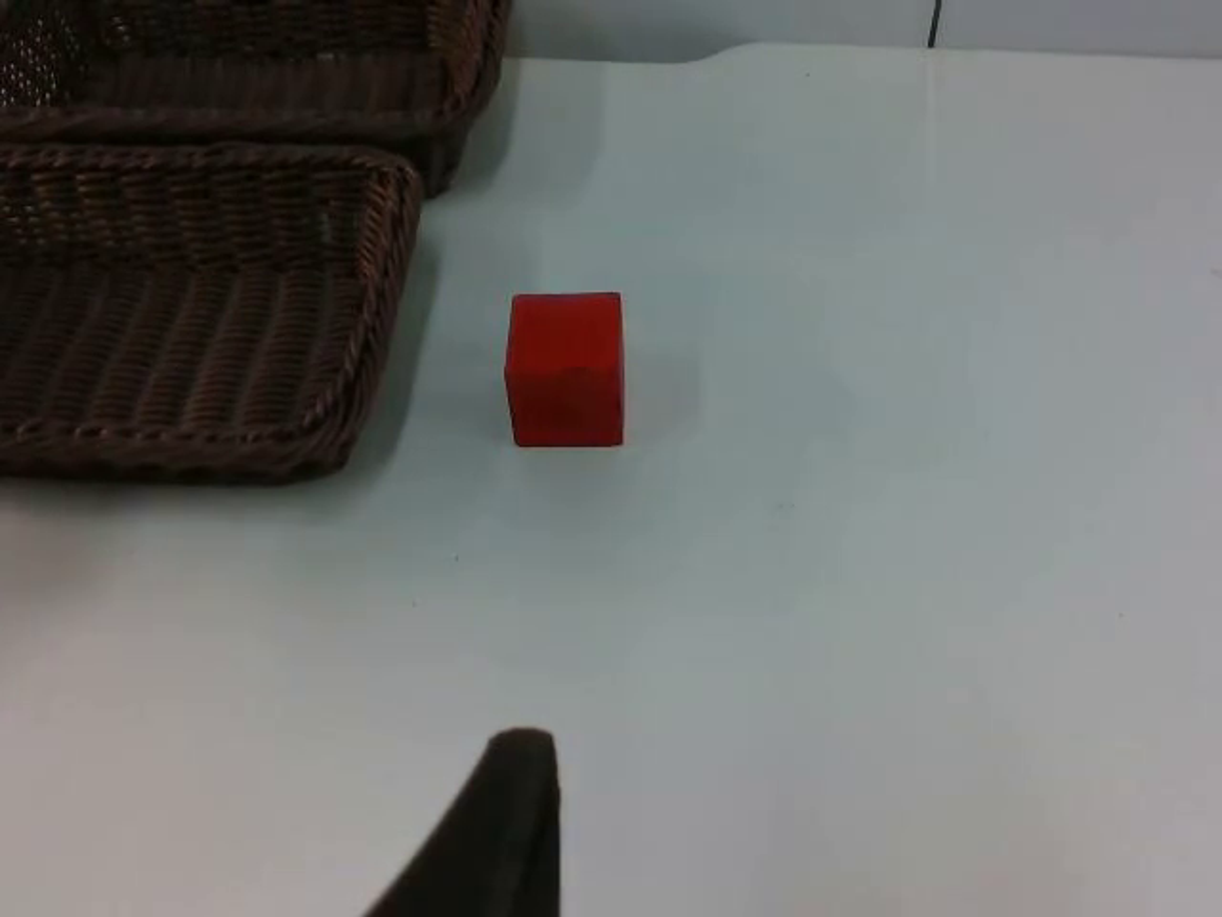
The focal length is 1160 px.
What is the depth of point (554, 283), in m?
0.592
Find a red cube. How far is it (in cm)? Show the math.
Location: (568, 369)
Opposite edges: (564, 295), (564, 446)
Apparent span = 446 - 295 = 151 px
Physical span ≈ 6.6 cm
Distance = focal length · physical span / apparent span = 1160 · 6.6 / 151 = 50.7 cm
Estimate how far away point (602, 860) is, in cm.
39.8
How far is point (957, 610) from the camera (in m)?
0.457
